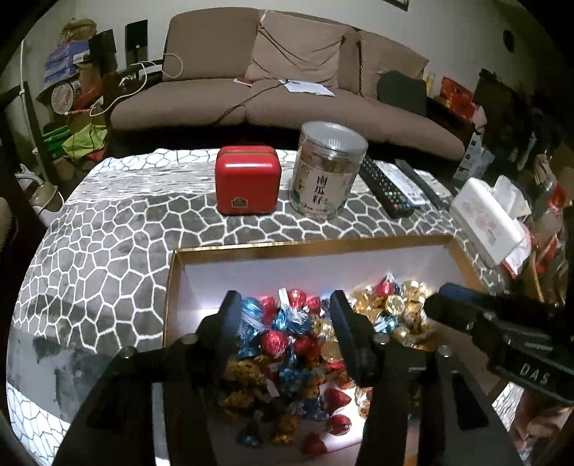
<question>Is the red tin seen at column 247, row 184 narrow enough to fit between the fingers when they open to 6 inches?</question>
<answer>yes</answer>
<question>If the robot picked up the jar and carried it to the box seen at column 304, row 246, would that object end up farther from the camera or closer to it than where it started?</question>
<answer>closer</answer>
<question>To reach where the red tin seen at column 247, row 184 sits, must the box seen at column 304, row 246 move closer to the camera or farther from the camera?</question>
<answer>farther</answer>
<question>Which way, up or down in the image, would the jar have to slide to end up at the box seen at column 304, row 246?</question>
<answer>down</answer>
